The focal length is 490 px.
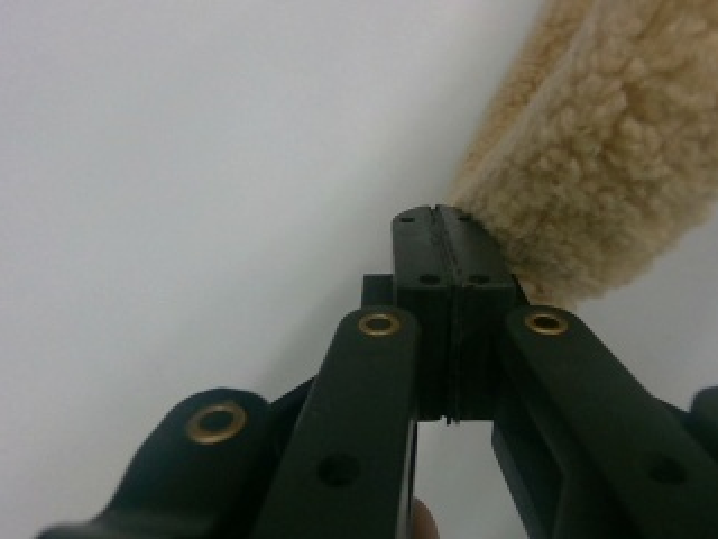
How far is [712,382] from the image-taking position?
5.45 inches

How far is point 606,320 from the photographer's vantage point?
15.0cm

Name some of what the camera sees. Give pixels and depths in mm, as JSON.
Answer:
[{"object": "fleece", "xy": [642, 124], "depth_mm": 89}]

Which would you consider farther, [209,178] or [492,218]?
[209,178]

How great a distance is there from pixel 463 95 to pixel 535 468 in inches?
6.27

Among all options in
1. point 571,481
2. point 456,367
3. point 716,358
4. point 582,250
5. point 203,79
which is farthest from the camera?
point 203,79

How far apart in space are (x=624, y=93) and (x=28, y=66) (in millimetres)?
242

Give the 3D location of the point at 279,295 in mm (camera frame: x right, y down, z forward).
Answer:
(-26, 9, 168)

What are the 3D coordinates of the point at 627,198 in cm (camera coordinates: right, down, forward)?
(5.6, -1.5, 9.7)

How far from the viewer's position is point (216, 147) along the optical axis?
0.195m

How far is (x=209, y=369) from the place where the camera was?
0.525ft

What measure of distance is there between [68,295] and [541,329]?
163 mm

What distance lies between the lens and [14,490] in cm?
15.2

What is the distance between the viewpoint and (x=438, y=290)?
0.086 metres

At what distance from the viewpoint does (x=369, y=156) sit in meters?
0.186

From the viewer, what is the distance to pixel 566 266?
11.6cm

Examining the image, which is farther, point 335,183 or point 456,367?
point 335,183

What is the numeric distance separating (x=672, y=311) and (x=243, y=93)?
0.591 feet
